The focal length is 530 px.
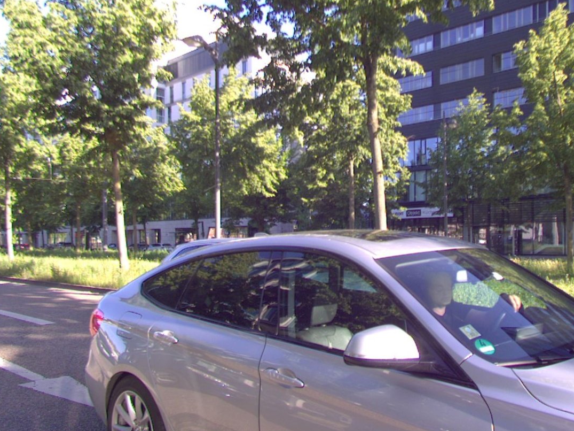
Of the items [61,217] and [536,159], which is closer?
[536,159]

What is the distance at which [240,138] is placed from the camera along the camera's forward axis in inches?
1180

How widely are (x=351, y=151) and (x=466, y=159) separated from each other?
951 centimetres

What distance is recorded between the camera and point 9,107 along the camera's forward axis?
2255 cm

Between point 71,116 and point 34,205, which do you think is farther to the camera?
point 34,205

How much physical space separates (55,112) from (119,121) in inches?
101

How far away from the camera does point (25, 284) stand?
1912 centimetres

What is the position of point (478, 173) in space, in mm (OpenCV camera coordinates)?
(11573, -2475, 31315)

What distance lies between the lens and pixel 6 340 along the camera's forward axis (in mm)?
8441

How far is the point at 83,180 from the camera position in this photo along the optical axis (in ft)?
145

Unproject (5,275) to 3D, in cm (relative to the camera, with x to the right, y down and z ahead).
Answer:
(-1066, 224, 2139)

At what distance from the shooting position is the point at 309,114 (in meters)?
11.0

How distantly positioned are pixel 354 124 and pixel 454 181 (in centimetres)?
1073

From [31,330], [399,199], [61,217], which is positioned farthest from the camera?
[61,217]

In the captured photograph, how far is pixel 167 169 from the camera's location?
42.5 meters

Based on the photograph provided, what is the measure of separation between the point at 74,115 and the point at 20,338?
31.7ft

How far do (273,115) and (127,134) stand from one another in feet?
22.0

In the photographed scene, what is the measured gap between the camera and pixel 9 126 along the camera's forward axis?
2341cm

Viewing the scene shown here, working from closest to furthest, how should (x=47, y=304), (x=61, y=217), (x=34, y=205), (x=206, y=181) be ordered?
(x=47, y=304) → (x=206, y=181) → (x=34, y=205) → (x=61, y=217)

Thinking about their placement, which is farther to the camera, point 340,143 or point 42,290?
point 340,143

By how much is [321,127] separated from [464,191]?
1149 cm

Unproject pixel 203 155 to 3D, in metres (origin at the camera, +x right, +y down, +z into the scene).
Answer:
(-4.65, -3.24, 30.66)

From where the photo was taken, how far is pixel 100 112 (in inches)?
633
